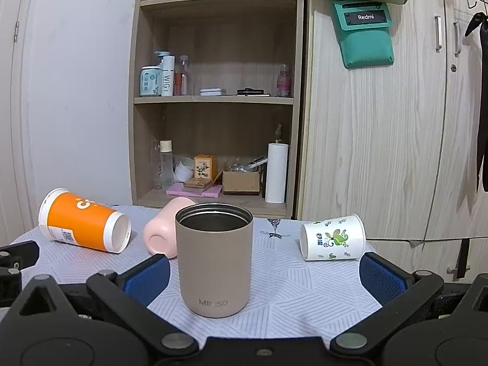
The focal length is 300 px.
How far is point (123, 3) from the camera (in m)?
0.977
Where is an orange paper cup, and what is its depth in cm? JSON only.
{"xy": [83, 222], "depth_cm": 35.4}
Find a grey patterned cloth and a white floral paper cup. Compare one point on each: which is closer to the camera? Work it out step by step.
Grey patterned cloth: pixel (291, 283), depth ≈ 34.9 cm
White floral paper cup: pixel (332, 238), depth ≈ 38.5 cm
Comparison: 34.9 < 38.5
Closer: grey patterned cloth
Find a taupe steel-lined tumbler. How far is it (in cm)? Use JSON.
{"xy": [215, 260], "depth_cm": 25.4}
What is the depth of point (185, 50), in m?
0.969
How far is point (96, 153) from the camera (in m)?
1.169
